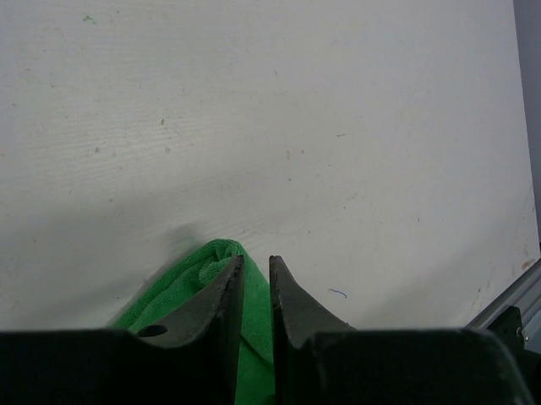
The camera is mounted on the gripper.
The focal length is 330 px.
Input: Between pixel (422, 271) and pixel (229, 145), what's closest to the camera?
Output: Pixel (229, 145).
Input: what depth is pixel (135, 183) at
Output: Approximately 20.8 centimetres.
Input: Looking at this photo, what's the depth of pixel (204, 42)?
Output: Approximately 23.1 centimetres.
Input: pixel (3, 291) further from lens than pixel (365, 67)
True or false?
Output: False.
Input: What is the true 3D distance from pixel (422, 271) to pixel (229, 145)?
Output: Approximately 26.4 centimetres.
